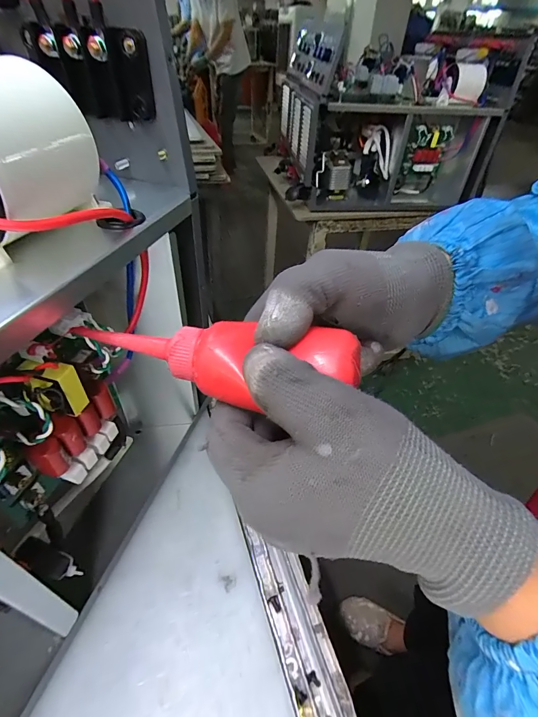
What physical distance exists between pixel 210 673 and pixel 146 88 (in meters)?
0.417

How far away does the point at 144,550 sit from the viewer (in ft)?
1.034

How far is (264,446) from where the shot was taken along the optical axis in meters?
0.150

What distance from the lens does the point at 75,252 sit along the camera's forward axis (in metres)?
0.208

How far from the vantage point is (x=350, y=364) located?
16.5 centimetres

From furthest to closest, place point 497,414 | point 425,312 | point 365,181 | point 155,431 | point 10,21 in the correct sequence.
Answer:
1. point 497,414
2. point 365,181
3. point 155,431
4. point 10,21
5. point 425,312

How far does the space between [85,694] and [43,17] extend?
0.452 meters

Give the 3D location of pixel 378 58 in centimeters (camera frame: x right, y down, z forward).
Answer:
(34.0, -93.5, 110.8)

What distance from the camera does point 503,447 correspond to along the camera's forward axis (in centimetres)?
130.6

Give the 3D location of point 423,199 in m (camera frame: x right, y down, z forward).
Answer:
(0.462, -0.474, 1.059)

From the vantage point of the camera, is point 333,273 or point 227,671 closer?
point 333,273

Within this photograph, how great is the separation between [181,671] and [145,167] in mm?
384

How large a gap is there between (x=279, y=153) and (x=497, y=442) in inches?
52.39

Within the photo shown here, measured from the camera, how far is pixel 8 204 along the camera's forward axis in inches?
6.44

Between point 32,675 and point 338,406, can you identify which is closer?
point 338,406

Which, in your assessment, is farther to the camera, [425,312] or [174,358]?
[425,312]

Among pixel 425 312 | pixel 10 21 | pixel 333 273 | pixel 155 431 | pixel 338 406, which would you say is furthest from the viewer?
pixel 155 431

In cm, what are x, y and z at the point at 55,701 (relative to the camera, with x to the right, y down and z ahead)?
(-14.7, 23.6, 24.4)

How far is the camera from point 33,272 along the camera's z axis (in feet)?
0.643

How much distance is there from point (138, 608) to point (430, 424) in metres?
1.271

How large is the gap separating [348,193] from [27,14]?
93.4cm

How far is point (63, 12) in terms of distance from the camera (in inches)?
9.01

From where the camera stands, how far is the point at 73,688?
0.250 metres
